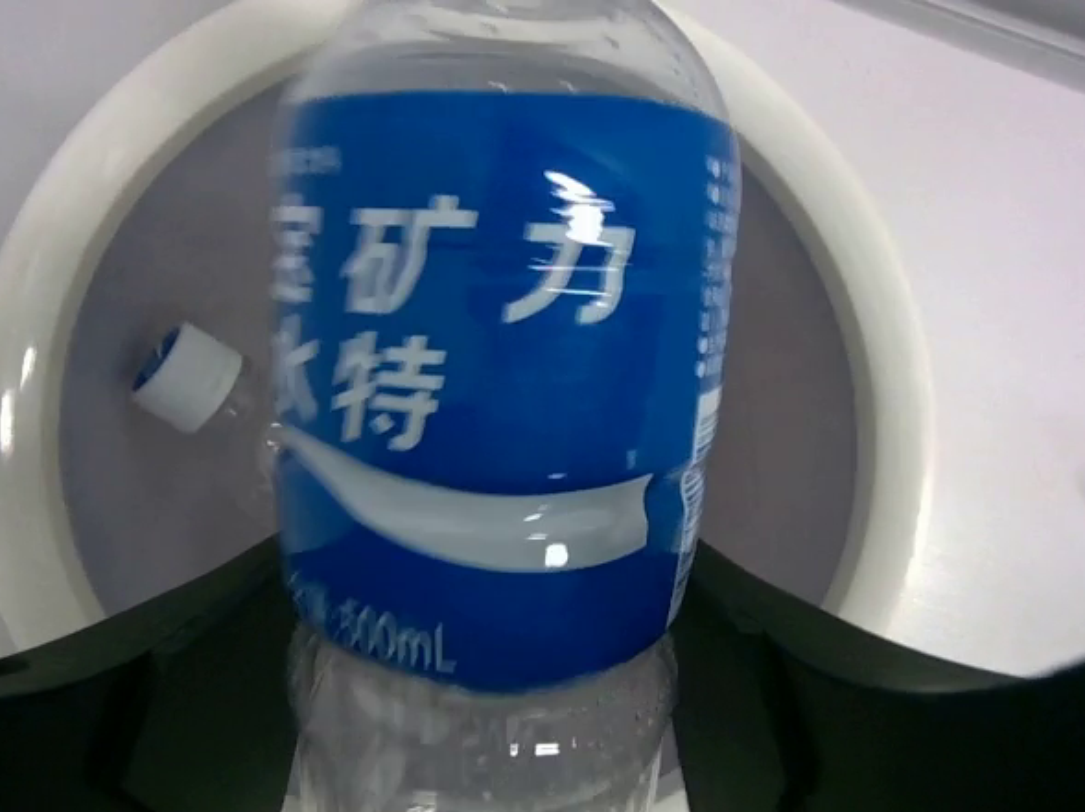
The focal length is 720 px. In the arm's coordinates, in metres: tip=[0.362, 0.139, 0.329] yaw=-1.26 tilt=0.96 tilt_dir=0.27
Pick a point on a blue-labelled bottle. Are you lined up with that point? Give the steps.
Blue-labelled bottle: at (505, 220)
Going straight down, the gripper lands at: (482, 532)
Offset right in the picture ≈ 0.002 m
Offset up in the picture ≈ 0.040 m
Picture right, in the arm's axes = (cos(yaw), sin(yaw)) = (cos(-1.26), sin(-1.26)) = (0.306, -0.952)
Picture up, in the arm's axes = (-sin(yaw), cos(yaw)) = (0.952, 0.306)
Move = offset right × picture right + offset up × picture up = 0.002 × (0.306, -0.952) + 0.040 × (0.952, 0.306) = (0.039, 0.010) m
New position = tip + move = (0.362, 0.139) + (0.039, 0.010) = (0.401, 0.149) m
Length of the move = √(0.039² + 0.010²) = 0.040 m
Lined up (within 0.02 m)? 0.040 ≥ 0.02, so no
